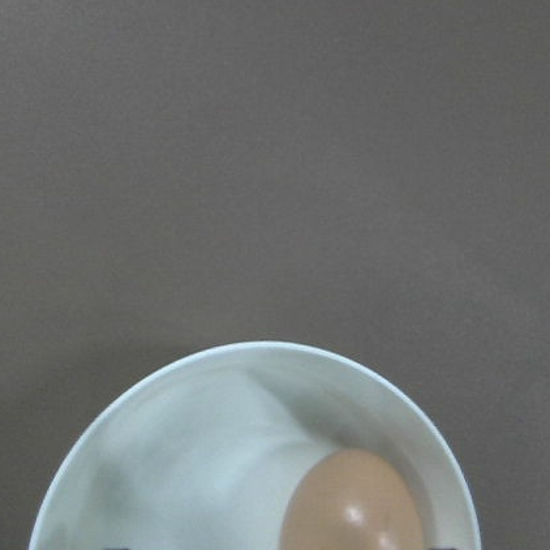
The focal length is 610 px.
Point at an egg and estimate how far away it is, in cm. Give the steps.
Location: (352, 503)
Edge pixels: (291, 499), (412, 499)
Size in the image = 412 − 291 = 121 px
Physical size ≈ 3.6 cm
Depth = focal length × physical size ÷ size in the image = 610 × 3.6 ÷ 121 = 18.1 cm
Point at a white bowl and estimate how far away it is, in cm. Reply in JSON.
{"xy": [192, 464], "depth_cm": 19.5}
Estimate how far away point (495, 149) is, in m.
0.227
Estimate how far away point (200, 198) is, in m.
0.207
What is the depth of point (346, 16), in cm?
22.2
